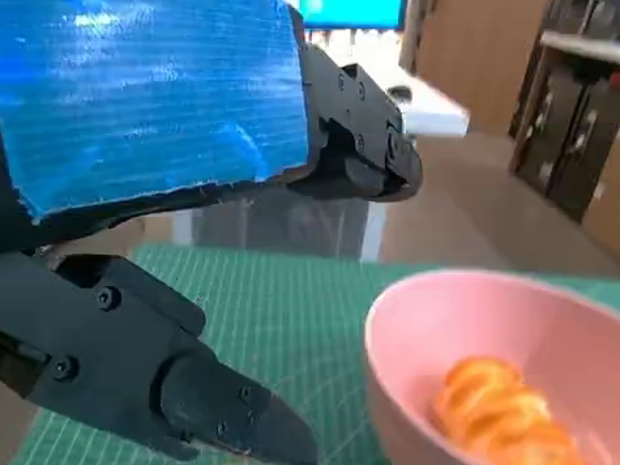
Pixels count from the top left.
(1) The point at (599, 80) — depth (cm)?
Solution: roughly 259 centimetres
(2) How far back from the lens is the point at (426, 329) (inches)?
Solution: roughly 13 inches
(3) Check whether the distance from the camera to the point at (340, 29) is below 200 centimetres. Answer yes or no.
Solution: yes
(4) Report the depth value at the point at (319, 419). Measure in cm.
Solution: roughly 34 centimetres
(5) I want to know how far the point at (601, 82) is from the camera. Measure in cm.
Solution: roughly 252 centimetres
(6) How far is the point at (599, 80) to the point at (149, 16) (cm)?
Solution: roughly 301 centimetres
